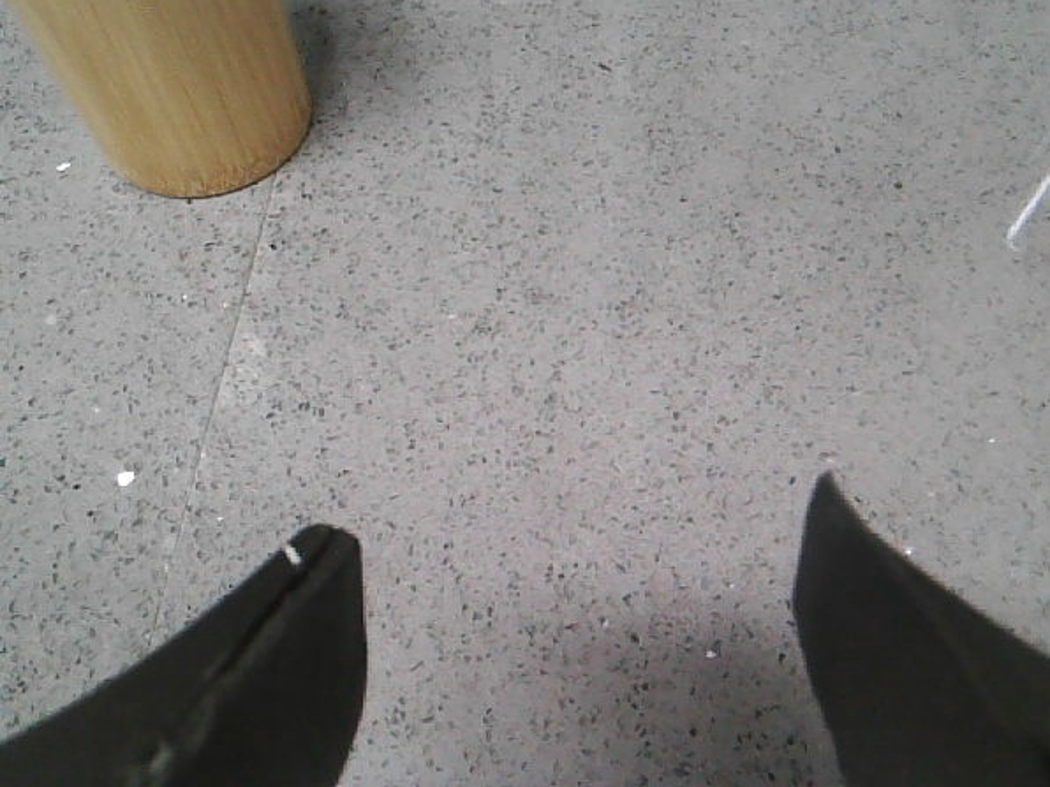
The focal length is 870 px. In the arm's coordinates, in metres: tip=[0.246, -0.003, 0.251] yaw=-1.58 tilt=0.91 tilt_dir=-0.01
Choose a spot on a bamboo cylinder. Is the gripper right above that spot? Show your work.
Bamboo cylinder: pixel (166, 39)
Spot straight below the gripper: (578, 731)
Error right in the image ≈ -0.120 m
Error up in the image ≈ 0.182 m
Image right, in the arm's axes = (cos(yaw), sin(yaw)) = (cos(-1.58), sin(-1.58)) = (-0.009, -1.000)
Image up, in the arm's axes = (-sin(yaw), cos(yaw)) = (1.000, -0.009)
Move = error right × image right + error up × image up = -0.120 × (-0.009, -1.000) + 0.182 × (1.000, -0.009) = (0.183, 0.118) m
Goal = tip + move = (0.246, -0.003) + (0.183, 0.118) = (0.429, 0.115) m
Distance to move = √(0.183² + 0.118²) = 0.218 m
Lined up (within 0.02 m)? 0.218 ≥ 0.02, so no
